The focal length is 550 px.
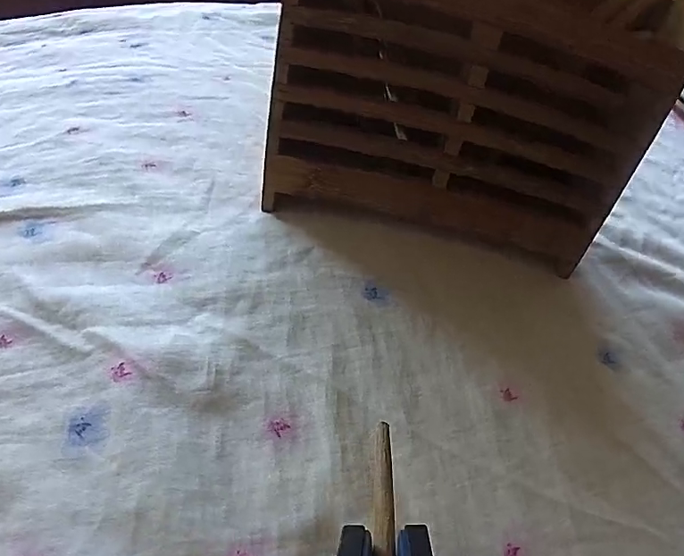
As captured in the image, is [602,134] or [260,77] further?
[260,77]

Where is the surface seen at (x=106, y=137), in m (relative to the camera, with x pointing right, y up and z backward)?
(-0.117, 0.075, -0.255)

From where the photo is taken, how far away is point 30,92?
0.944ft

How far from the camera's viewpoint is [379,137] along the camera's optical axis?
20.7cm

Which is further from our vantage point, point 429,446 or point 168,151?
point 168,151

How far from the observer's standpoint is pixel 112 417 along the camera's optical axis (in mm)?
146

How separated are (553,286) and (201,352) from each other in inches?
5.89

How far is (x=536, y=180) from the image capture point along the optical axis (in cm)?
20.9

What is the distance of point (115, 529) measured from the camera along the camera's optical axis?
0.400 feet

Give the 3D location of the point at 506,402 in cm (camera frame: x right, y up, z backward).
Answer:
(5.5, -4.1, -17.6)

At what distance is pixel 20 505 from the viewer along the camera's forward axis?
120mm

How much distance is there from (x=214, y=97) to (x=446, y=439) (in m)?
0.23

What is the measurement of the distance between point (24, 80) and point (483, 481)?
34.8cm

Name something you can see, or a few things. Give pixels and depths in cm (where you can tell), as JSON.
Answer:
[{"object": "wooden chopstick", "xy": [382, 493]}, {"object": "holder", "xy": [450, 111], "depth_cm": 19.6}]

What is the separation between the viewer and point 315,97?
7.74 inches

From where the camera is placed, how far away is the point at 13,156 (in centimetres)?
23.6

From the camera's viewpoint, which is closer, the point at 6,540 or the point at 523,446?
the point at 6,540

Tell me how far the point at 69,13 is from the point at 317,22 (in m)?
0.34
